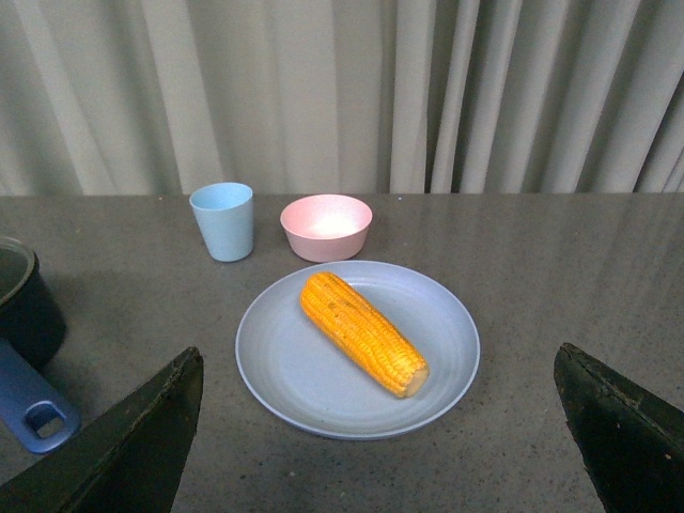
What offset, measured in the gripper's frame, separates the fingertips from the plate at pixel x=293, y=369 (centimeters)? No need to be exact.
5 left, 21 down, 21 forward
How far is the corn from the end effector fingertips (centimeters)? No need to be exact.
29
